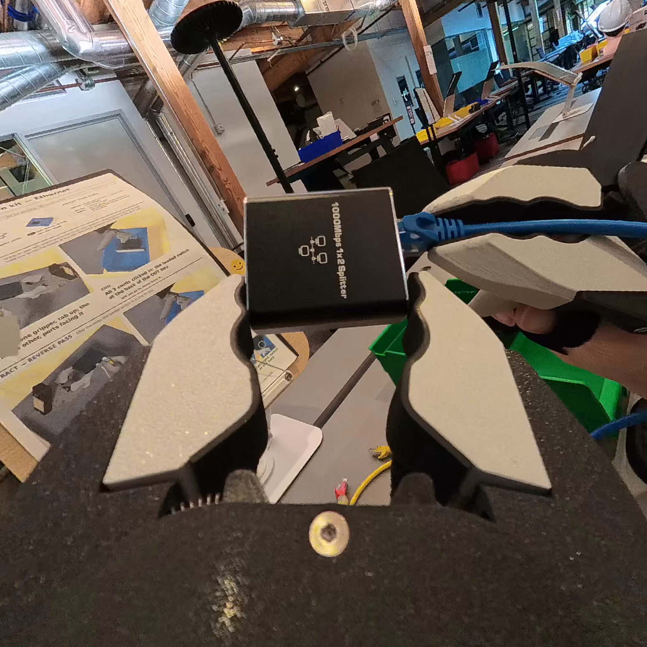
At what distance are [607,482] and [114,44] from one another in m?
3.692

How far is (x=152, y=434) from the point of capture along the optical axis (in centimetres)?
7.0

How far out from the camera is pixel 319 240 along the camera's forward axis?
0.120 meters

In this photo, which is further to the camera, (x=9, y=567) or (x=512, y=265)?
(x=512, y=265)

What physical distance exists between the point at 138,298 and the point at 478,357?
0.443 metres

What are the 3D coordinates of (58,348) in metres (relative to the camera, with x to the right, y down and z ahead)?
(-0.288, 0.023, 0.382)

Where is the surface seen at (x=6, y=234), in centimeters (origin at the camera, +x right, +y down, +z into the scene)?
(-38.6, -11.3, 41.8)

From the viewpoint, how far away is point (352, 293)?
11.6 centimetres

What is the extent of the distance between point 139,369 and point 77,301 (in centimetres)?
40.2

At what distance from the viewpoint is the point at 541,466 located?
6.4 cm

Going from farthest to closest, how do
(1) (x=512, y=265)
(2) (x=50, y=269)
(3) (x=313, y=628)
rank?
(2) (x=50, y=269), (1) (x=512, y=265), (3) (x=313, y=628)

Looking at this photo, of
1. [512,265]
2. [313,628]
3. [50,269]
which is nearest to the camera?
[313,628]

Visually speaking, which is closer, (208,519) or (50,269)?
(208,519)

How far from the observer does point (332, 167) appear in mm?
2488

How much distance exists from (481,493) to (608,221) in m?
0.127

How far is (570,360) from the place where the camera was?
0.704 feet

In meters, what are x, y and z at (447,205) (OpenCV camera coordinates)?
(0.051, -0.049, 0.131)

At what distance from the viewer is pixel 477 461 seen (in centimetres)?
6.5

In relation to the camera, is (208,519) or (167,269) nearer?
(208,519)

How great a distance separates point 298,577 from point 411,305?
0.089 m

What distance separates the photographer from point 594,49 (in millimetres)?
2848

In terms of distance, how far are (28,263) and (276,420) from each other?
436mm

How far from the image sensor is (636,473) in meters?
0.327
